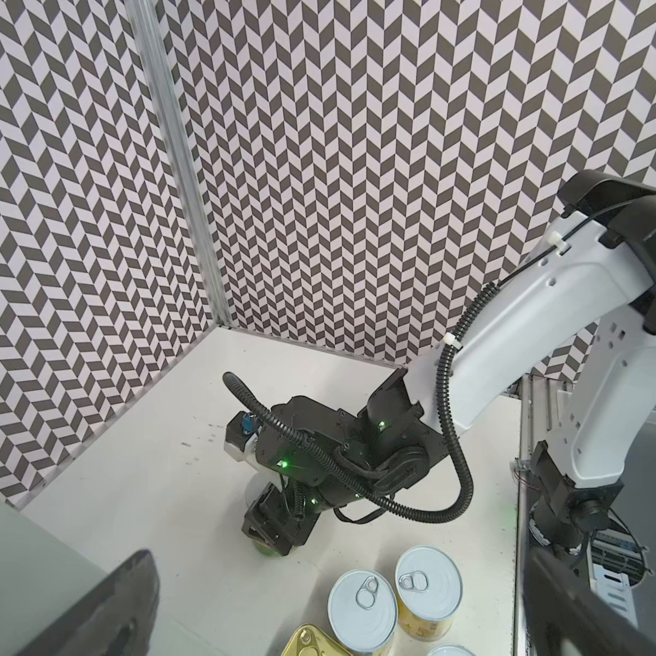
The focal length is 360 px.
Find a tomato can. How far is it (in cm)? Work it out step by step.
Location: (429, 586)
Edge pixels: (397, 593), (462, 593)
Size in pixels = 462 - 397 = 65 px
Physical size ≈ 7.1 cm
Depth = focal length × physical size / size in pixels = 360 × 7.1 / 65 = 39.3 cm
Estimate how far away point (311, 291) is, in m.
0.842
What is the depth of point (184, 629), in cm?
13.4
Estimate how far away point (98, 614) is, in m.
0.069
